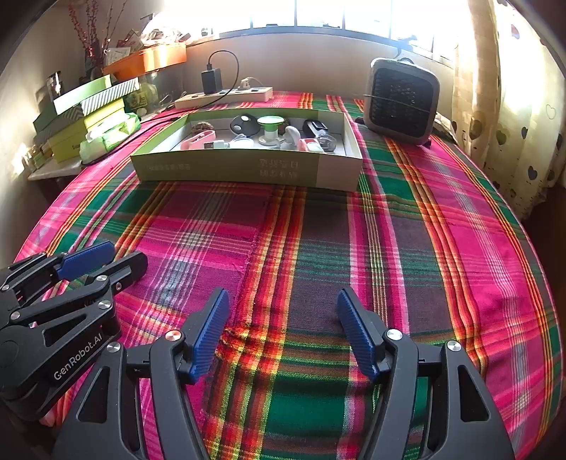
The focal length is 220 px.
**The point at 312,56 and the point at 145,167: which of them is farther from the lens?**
the point at 312,56

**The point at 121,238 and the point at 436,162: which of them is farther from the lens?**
the point at 436,162

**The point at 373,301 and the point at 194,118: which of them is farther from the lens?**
the point at 194,118

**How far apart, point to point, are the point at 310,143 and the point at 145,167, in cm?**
approximately 18.0 cm

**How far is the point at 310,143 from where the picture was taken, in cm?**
approximately 20.8 cm

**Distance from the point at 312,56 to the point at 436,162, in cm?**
approximately 48.7 cm

